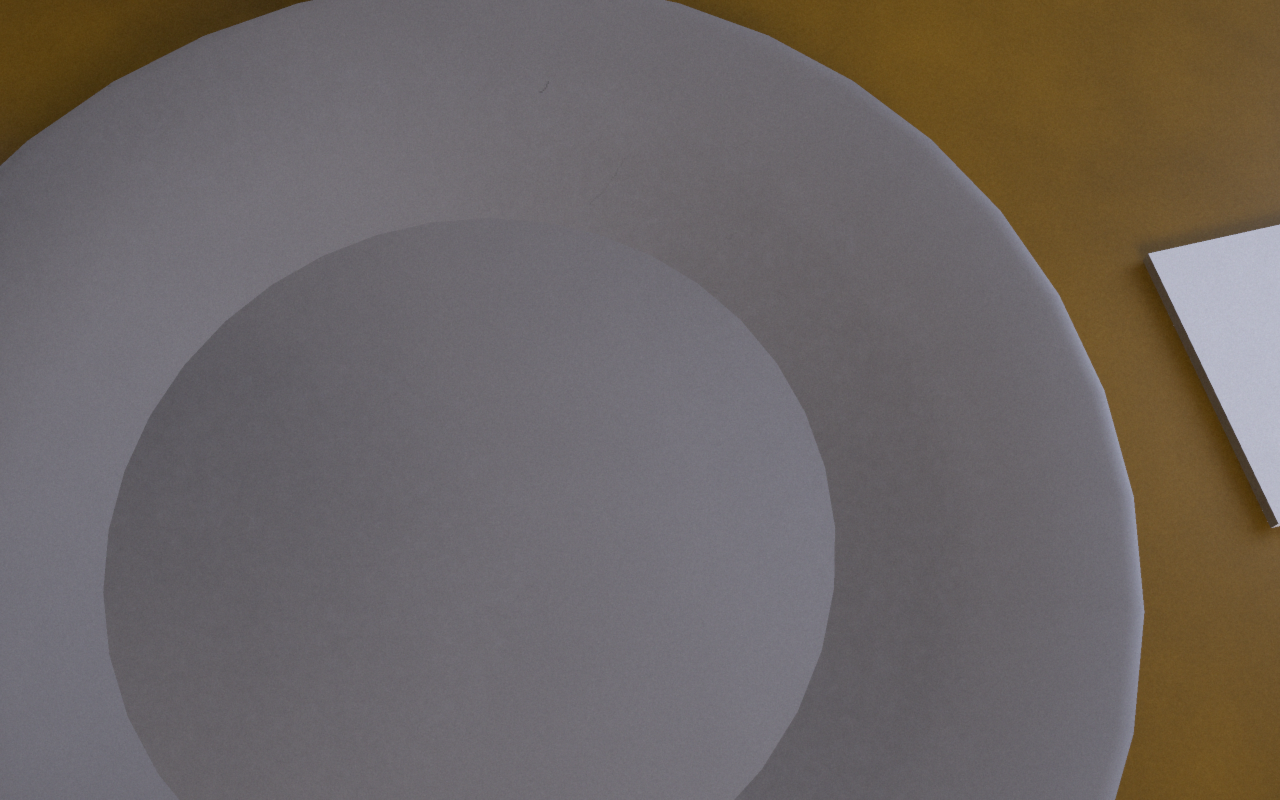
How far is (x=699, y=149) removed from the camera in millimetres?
264

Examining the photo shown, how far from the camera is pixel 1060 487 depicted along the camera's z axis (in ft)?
0.744

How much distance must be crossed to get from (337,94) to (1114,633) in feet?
0.648

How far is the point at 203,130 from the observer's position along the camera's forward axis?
0.855 feet

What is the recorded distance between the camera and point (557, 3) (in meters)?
0.270

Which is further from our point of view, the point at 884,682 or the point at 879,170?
the point at 879,170

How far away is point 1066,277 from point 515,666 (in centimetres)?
14.9

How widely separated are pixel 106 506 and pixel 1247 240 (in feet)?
0.832

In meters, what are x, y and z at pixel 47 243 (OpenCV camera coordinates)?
(-0.125, -0.033, 0.249)

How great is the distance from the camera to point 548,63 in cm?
26.9

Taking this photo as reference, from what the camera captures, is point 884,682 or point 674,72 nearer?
point 884,682

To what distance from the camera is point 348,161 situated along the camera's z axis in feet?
0.872

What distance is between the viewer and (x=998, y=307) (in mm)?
242

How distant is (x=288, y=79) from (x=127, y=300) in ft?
0.199

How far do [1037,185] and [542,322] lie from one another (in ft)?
0.396

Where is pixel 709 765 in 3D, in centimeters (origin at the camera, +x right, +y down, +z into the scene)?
(1.3, 6.8, 21.9)

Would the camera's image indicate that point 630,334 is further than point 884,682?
Yes

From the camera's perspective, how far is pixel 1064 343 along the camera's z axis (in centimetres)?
23.5

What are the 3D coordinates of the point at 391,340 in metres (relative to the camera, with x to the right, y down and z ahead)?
(-0.054, -0.013, 0.254)

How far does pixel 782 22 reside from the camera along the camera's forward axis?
0.295m

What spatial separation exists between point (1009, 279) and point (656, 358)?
7.5cm
